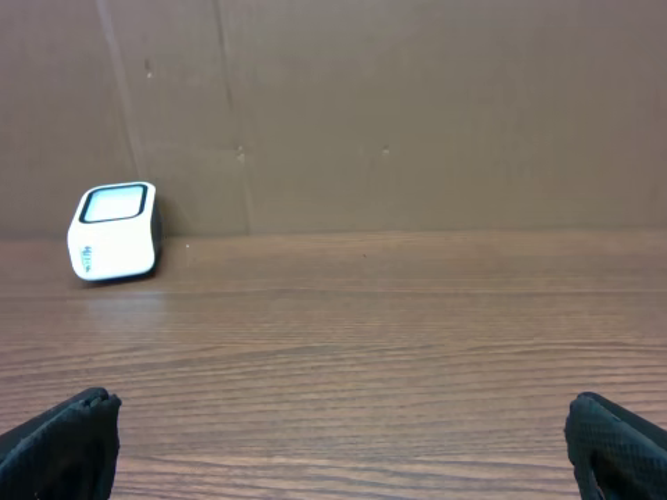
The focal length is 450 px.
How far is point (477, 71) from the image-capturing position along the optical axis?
53.9 centimetres

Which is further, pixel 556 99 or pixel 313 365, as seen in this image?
pixel 556 99

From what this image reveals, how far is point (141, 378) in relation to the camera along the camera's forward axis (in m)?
0.386

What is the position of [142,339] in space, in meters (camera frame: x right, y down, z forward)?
(-0.183, 0.086, 0.439)

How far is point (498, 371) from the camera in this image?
36.6 cm

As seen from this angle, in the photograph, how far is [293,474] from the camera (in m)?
0.293

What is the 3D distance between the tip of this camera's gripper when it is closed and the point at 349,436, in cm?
24.2

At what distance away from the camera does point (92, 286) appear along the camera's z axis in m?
0.539

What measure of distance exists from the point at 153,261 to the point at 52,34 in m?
0.311

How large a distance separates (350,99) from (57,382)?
43.4 centimetres

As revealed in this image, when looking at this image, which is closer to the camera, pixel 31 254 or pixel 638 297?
pixel 638 297

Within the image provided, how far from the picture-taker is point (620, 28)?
1.662ft

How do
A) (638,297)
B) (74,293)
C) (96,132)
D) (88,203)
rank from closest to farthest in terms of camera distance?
(638,297) < (74,293) < (88,203) < (96,132)

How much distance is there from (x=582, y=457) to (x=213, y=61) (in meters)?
0.580

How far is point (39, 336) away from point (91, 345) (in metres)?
0.062

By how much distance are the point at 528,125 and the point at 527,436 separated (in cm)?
40.3

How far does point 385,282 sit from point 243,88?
302 millimetres

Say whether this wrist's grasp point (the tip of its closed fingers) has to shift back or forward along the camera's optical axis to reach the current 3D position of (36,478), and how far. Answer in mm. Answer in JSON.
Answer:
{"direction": "back", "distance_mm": 24}

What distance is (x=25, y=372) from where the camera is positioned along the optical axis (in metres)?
0.403

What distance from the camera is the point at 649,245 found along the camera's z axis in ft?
1.815

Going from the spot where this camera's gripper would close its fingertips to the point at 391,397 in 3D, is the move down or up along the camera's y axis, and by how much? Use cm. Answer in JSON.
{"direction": "down", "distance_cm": 8.0}

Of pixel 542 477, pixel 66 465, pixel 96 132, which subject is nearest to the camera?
pixel 66 465

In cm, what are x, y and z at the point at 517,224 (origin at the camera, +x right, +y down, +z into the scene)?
(26.0, -3.6, 62.3)

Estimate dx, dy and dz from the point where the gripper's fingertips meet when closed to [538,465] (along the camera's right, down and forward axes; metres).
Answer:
(0.129, 0.105, 0.189)

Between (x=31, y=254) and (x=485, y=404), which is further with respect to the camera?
(x=31, y=254)

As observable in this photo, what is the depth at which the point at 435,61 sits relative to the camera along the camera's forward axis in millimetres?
539

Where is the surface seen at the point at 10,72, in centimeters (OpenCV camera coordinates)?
(-41.3, -22.7, 58.8)
